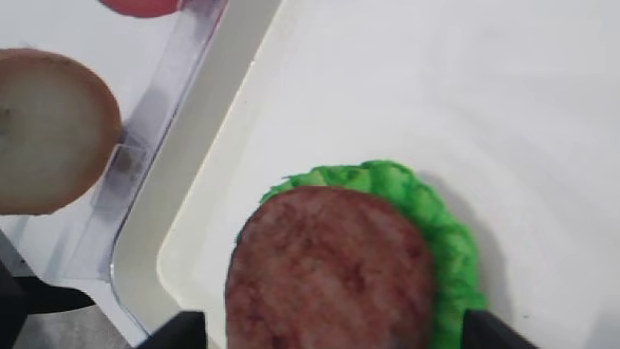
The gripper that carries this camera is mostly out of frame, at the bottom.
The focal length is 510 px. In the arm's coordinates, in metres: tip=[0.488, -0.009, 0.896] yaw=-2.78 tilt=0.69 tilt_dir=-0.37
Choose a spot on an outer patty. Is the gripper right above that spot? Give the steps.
Outer patty: at (330, 288)
Where the gripper would land: (443, 317)
Offset right in the picture ≈ -0.037 m
Offset up in the picture ≈ 0.011 m
Picture right, in the arm's axes = (cos(yaw), sin(yaw)) = (cos(-2.78), sin(-2.78)) = (-0.935, -0.354)
Picture up, in the arm's axes = (-sin(yaw), cos(yaw)) = (0.354, -0.935)
Move = offset right · picture right + offset up · picture up = -0.037 · (-0.935, -0.354) + 0.011 · (0.354, -0.935) = (0.038, 0.003) m
New position = tip + move = (0.488, -0.009) + (0.038, 0.003) = (0.526, -0.006) m
Distance to move = √(0.038² + 0.003²) = 0.038 m
Lined up (within 0.02 m)? 0.038 ≥ 0.02, so no
